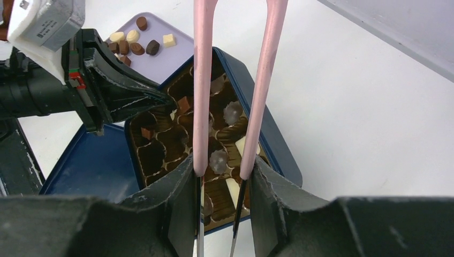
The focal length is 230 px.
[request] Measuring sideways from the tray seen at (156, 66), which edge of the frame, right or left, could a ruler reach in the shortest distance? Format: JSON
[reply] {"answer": "left"}
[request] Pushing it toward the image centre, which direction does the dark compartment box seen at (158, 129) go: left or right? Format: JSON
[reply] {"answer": "right"}
